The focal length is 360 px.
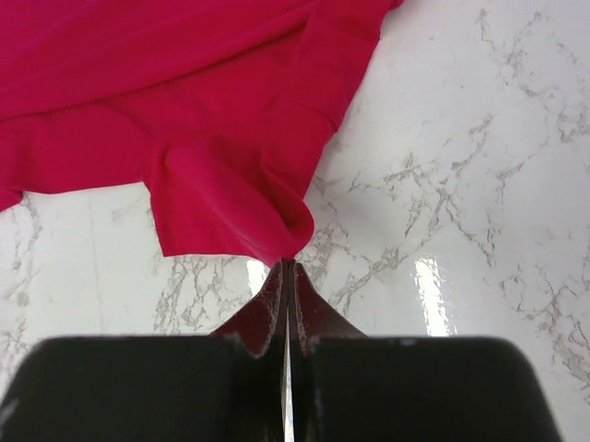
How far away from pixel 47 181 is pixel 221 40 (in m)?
0.190

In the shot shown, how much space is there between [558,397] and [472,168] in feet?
0.466

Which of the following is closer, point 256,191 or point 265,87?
point 256,191

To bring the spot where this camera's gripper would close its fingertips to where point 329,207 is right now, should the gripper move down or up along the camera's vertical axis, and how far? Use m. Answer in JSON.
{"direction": "up", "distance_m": 0.030}

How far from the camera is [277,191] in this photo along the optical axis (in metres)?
0.227

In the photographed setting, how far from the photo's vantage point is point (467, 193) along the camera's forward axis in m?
0.224

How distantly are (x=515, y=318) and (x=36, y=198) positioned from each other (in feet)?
1.241

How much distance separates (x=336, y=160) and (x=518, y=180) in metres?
0.113

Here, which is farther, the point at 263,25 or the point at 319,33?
the point at 263,25

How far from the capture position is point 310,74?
23.5cm

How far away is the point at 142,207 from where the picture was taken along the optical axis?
0.929 ft

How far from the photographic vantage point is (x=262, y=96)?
10.17 inches

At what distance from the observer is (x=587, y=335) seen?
203 mm

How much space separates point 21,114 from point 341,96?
0.912 feet

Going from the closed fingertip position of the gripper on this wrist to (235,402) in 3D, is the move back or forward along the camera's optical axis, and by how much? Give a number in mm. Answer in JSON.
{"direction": "back", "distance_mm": 111}

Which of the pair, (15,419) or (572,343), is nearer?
(15,419)

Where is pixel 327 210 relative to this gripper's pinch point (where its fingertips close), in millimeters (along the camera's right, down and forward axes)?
(25, -29, 97)

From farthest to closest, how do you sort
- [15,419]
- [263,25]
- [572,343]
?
[263,25], [572,343], [15,419]

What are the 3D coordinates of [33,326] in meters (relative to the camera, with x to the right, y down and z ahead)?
(-0.220, 0.089, 0.303)

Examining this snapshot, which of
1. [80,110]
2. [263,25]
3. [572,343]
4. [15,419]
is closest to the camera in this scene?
[15,419]

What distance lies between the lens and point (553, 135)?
0.214 metres

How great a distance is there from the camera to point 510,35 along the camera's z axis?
0.736 feet

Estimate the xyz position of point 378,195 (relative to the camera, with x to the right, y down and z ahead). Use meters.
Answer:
(0.056, -0.017, 0.238)

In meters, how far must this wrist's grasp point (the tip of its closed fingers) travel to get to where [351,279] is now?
0.100

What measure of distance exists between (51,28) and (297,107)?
0.243 metres

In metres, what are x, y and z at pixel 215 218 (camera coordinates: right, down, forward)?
(-0.056, -0.002, 0.258)

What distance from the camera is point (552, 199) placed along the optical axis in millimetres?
212
